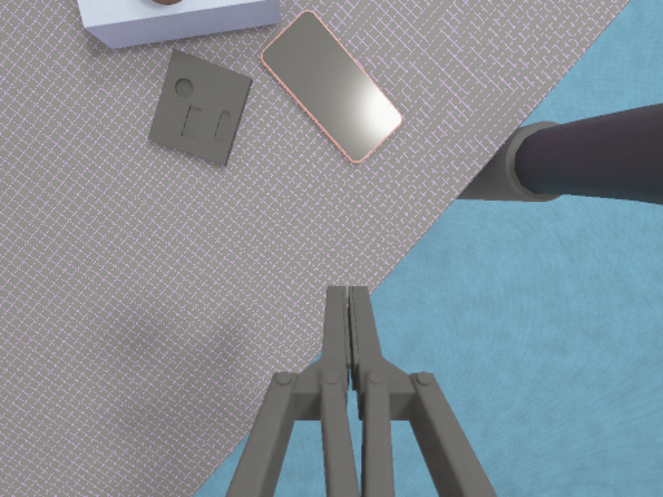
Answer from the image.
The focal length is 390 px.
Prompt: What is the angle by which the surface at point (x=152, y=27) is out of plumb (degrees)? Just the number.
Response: 0

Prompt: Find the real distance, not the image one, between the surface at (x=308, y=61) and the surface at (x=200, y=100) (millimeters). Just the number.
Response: 122

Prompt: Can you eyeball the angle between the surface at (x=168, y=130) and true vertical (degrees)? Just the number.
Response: 90

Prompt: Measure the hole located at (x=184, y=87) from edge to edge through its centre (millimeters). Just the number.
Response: 19

